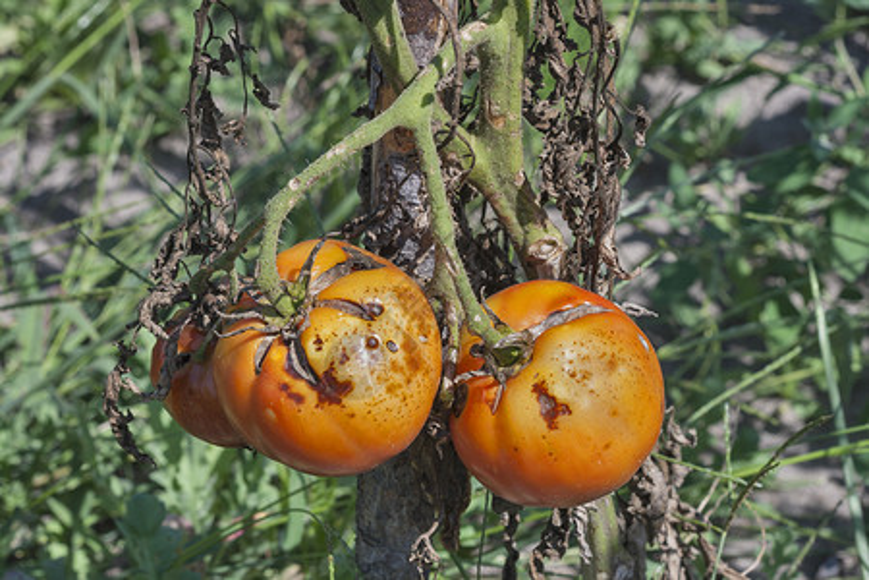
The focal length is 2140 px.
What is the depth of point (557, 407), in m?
0.754
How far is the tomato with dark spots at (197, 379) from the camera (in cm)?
78.9
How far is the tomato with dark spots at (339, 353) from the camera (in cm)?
74.2
